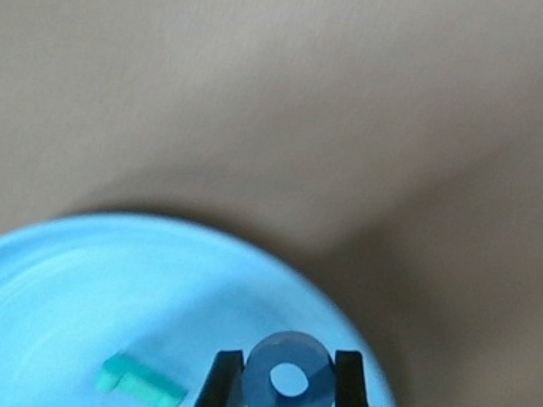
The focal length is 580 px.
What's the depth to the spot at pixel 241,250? approximately 201 millimeters
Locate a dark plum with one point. no dark plum in view
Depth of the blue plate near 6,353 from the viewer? approximately 236 millimeters
